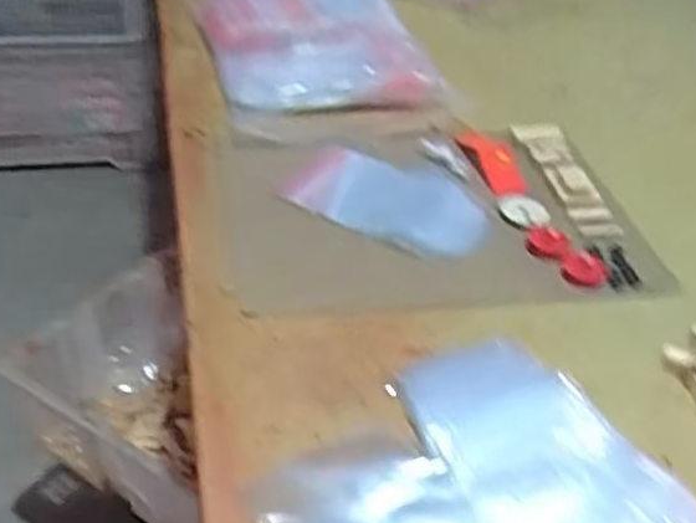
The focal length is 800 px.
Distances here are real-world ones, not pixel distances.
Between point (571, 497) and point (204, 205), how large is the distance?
0.320m

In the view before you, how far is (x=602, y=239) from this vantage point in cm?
56.3

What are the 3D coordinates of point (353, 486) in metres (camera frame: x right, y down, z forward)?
(0.003, 0.107, 0.378)

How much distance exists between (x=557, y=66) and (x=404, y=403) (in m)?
0.497

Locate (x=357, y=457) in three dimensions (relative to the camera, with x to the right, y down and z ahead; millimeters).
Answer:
(5, 97, 394)

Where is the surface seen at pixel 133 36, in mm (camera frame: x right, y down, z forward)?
(-517, -541, 1975)

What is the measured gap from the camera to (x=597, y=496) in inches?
14.62

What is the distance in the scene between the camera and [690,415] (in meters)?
0.434

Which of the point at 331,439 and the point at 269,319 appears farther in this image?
the point at 269,319

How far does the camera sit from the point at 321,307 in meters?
0.488

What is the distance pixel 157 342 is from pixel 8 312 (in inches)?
17.44

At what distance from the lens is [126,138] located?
206.6 cm

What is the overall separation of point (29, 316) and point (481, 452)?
123.4 centimetres

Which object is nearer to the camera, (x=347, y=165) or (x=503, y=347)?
(x=503, y=347)

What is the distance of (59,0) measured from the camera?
2.462 metres

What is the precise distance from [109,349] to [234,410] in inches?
28.21

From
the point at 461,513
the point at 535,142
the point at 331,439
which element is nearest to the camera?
the point at 461,513

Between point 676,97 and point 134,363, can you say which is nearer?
point 676,97

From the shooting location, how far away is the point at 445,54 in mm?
807

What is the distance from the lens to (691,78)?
2.514 feet

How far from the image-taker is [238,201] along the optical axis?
569 millimetres

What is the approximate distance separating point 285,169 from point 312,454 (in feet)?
0.869

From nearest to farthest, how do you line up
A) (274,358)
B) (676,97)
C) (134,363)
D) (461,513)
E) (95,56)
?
(461,513)
(274,358)
(676,97)
(134,363)
(95,56)
